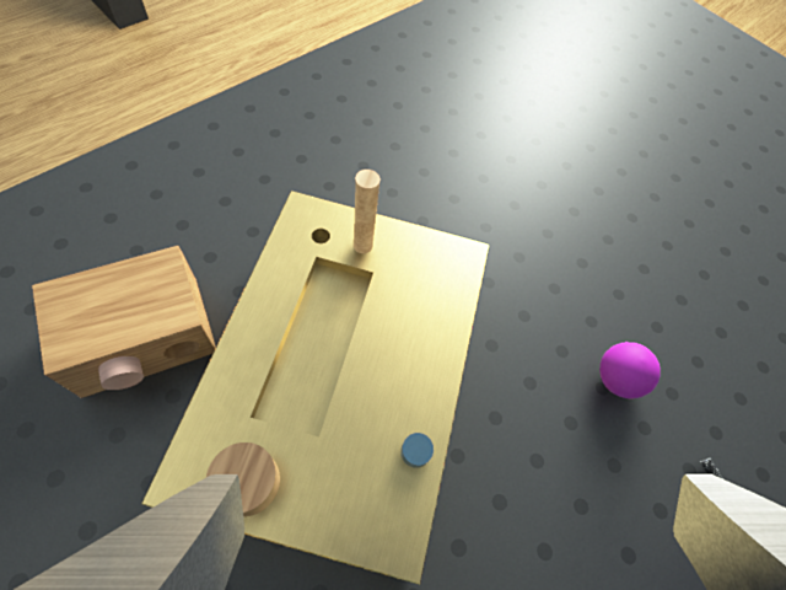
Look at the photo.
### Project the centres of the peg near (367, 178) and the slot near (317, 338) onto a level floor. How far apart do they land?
7.5 centimetres

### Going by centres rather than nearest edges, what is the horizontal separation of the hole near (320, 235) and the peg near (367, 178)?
3.0 centimetres

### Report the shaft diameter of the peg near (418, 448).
1.7 centimetres

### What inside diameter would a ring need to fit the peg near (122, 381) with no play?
2.3 centimetres

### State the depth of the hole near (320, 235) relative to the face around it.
1.1 centimetres

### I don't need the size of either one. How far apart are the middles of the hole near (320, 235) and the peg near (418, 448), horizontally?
15.7 centimetres

